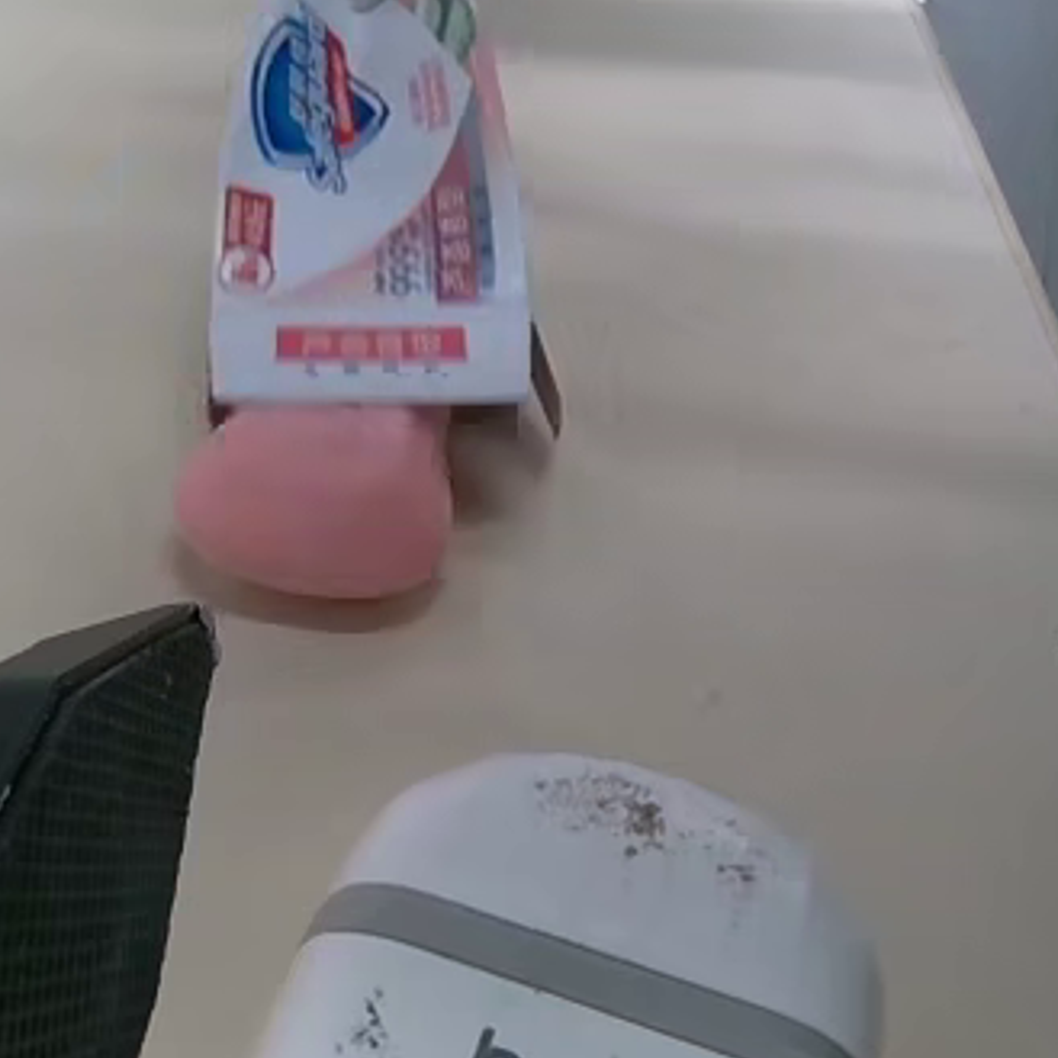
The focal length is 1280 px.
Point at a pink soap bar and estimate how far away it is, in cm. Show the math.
Pixel: (300, 500)
Endpoints: (178, 501), (451, 501)
Span in the image = 451 - 178 = 273 px
True span ≈ 4.9 cm
Depth = focal length · true span / span in the image = 1280 · 4.9 / 273 = 23.0 cm
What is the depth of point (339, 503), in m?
0.224
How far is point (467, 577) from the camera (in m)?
0.243
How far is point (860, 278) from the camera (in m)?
0.340
